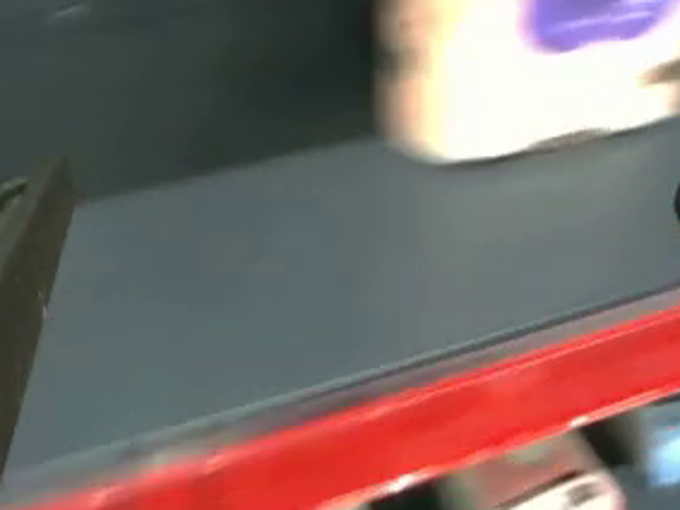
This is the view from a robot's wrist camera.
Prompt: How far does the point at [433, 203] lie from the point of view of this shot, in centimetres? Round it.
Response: 38 centimetres

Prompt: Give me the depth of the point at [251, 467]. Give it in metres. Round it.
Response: 0.31 metres

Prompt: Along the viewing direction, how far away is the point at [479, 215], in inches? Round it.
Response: 15 inches

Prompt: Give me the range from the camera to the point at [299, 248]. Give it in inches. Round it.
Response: 14 inches

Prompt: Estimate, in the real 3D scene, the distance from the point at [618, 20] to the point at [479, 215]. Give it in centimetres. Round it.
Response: 11 centimetres

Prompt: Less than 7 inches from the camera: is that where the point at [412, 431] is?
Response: no

